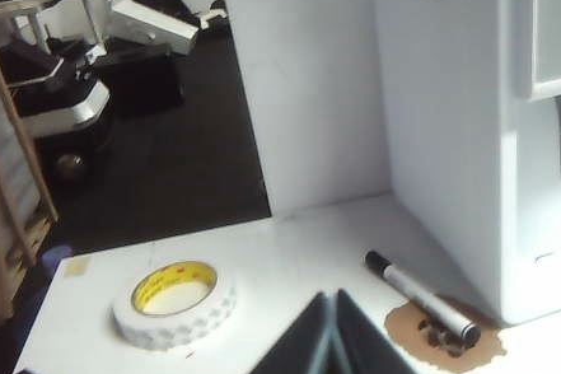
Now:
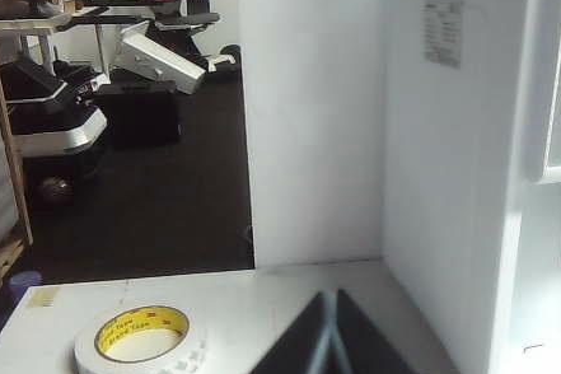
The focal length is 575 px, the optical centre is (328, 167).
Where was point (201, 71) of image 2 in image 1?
[194, 30]
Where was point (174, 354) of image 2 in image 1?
[207, 303]
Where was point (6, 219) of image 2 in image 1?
[29, 200]
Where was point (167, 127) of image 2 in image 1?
[169, 91]
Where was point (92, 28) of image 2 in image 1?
[78, 0]
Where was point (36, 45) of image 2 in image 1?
[26, 25]
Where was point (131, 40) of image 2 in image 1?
[119, 7]
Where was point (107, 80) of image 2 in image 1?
[102, 51]
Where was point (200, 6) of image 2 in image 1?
out of view
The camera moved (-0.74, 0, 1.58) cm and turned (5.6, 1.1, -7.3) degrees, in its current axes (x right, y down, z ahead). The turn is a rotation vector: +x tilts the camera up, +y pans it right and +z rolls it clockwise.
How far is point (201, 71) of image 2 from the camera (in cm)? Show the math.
Same point in image 1: (194, 30)
Lens distortion: small
With the camera's turn undone = (194, 30) rotated by (-5.6, -1.1, 7.3) degrees = (200, 71)
Parallax in x = 200 - 201 = -1 px, too small to triangulate
Estimated depth ~ 344.9 cm
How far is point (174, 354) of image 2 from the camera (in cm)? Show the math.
Same point in image 1: (207, 303)
Lens distortion: small
With the camera's turn undone = (207, 303) rotated by (-5.6, -1.1, 7.3) degrees = (171, 347)
Parallax in y = 347 - 354 = -7 px, too small to triangulate
Estimated depth ~ 51.8 cm
